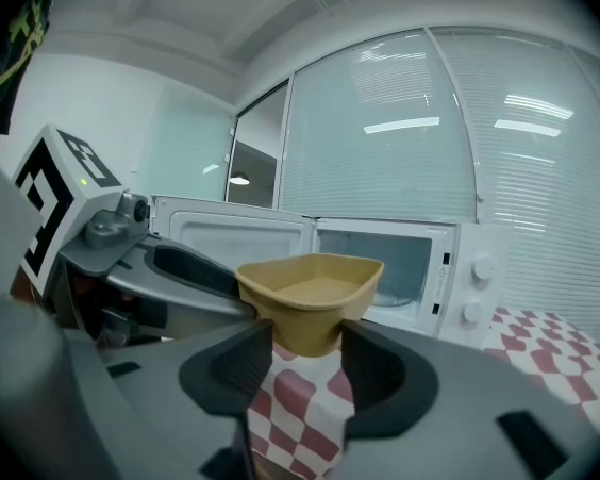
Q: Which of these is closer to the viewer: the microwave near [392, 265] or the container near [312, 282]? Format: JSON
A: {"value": "container"}
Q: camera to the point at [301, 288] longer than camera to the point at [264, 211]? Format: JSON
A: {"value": false}
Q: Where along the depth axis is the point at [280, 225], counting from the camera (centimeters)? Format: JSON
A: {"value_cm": 35.5}
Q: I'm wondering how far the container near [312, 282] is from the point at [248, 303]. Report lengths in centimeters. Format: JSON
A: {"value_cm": 10.0}
